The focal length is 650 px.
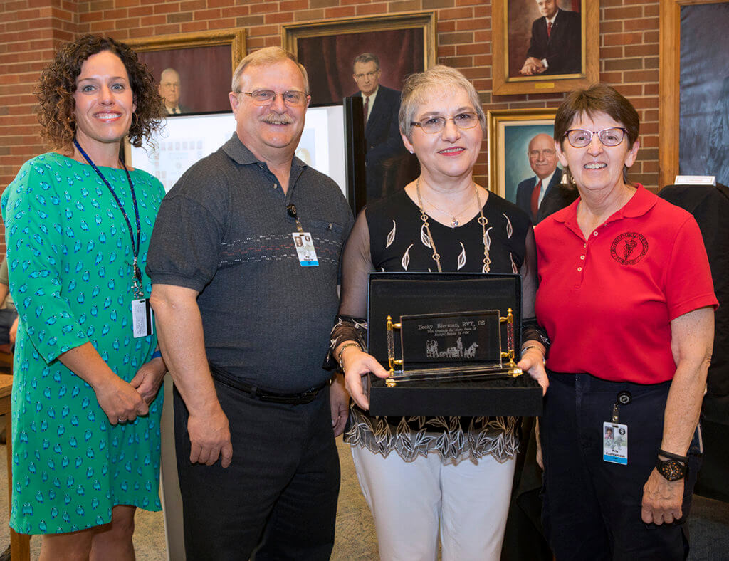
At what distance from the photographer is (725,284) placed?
7.69 ft

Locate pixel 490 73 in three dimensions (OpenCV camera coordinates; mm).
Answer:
(911, -1500, 4738)

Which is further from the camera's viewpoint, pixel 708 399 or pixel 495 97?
pixel 495 97

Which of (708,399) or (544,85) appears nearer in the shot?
(708,399)

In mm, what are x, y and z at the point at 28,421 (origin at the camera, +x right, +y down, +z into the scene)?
(-927, 390, 1805)

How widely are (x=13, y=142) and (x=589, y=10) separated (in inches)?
187

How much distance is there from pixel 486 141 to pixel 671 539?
349 cm

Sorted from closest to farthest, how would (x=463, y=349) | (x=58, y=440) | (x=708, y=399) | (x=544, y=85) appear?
(x=463, y=349) → (x=58, y=440) → (x=708, y=399) → (x=544, y=85)

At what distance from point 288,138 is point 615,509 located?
1363mm

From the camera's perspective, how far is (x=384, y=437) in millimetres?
1645

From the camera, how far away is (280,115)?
189cm

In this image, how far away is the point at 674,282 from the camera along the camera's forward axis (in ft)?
5.40

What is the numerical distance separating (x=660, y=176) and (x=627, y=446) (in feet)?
10.7

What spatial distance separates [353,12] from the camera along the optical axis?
4.95 metres

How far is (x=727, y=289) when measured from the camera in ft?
7.72

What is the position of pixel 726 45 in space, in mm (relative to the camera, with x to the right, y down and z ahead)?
(2355, -1526, 4250)

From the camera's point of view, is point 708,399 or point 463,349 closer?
point 463,349

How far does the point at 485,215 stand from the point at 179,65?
169 inches

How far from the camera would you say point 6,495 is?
3564 millimetres

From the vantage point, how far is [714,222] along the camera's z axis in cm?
232

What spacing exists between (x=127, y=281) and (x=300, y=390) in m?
0.59

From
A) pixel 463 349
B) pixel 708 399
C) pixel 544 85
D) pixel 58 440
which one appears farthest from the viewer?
pixel 544 85

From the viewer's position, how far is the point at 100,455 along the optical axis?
73.3 inches
